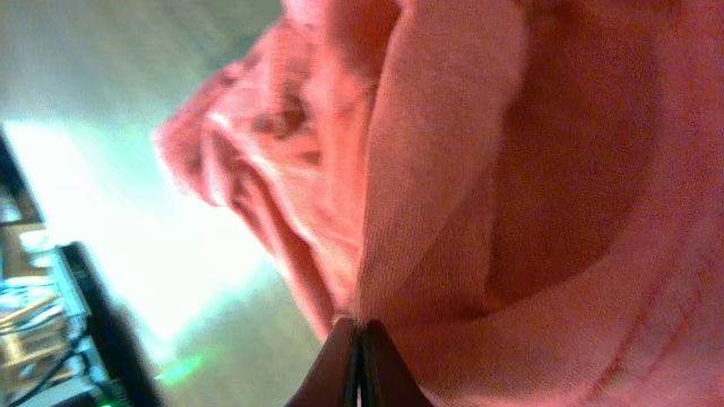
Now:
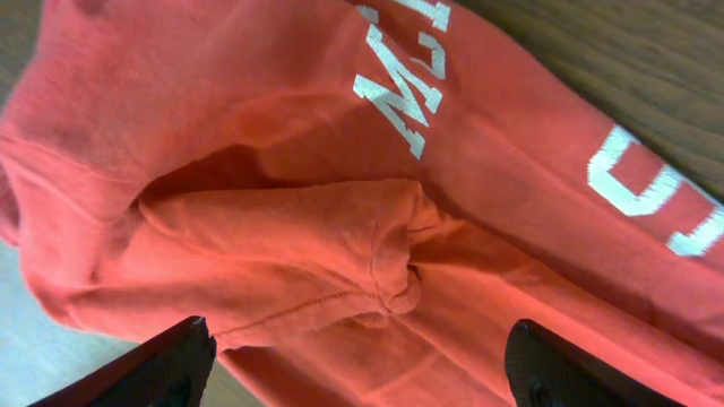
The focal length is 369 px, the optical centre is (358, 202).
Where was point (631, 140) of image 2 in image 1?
out of view
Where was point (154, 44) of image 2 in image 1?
out of view
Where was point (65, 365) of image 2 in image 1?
[201, 311]
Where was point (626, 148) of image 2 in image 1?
out of view
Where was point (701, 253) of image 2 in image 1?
out of view
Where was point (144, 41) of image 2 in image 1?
out of view
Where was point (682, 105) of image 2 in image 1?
out of view
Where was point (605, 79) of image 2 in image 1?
out of view
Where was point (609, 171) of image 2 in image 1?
out of view
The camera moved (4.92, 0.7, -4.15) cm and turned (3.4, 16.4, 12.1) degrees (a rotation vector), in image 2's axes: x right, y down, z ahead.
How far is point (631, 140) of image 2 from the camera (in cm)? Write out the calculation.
Same point in image 1: out of view, so can't triangulate
Depth by eye ≈ 12.9 cm
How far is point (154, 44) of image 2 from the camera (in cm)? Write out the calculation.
Same point in image 1: out of view, so can't triangulate
Depth by eye ≈ 13.4 cm
